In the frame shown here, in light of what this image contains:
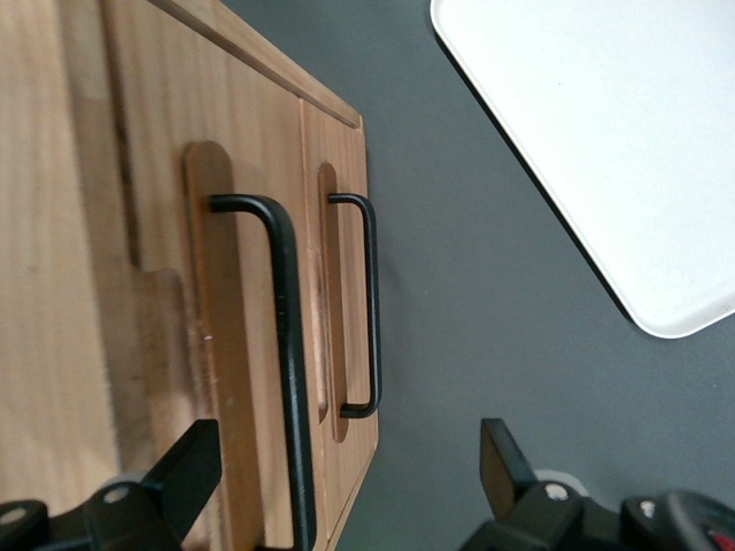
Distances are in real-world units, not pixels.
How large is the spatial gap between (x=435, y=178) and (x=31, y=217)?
13.66 inches

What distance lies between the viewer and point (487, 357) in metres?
0.44

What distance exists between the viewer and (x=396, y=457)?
0.48 m

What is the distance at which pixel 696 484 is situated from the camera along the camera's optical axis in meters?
0.41

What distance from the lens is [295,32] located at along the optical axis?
43.3 centimetres

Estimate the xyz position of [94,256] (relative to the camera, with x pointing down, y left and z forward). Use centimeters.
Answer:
(-0.6, 7.9, 12.5)

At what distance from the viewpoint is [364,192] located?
1.388 ft

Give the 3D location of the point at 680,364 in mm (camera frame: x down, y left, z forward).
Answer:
(81, -281, 400)

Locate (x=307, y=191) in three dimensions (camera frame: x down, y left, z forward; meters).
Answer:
(-0.054, 0.042, 0.283)

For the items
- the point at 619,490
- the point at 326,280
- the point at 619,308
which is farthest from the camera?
the point at 619,490

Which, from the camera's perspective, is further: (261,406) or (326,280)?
(326,280)

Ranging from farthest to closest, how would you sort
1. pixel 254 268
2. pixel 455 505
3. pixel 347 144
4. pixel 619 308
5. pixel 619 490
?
pixel 455 505
pixel 619 490
pixel 619 308
pixel 347 144
pixel 254 268

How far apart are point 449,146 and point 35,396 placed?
0.37 metres

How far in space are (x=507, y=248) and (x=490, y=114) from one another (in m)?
0.12

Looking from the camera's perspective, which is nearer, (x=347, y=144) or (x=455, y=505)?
(x=347, y=144)

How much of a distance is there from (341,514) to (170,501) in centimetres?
27.8

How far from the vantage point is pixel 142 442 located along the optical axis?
14.1 centimetres

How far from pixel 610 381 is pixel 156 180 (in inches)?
16.65

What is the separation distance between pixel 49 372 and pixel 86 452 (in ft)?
0.09

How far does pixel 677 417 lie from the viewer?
408 millimetres

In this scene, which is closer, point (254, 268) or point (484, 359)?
point (254, 268)

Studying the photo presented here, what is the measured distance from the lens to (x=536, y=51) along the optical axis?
385 millimetres

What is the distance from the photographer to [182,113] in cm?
16.2
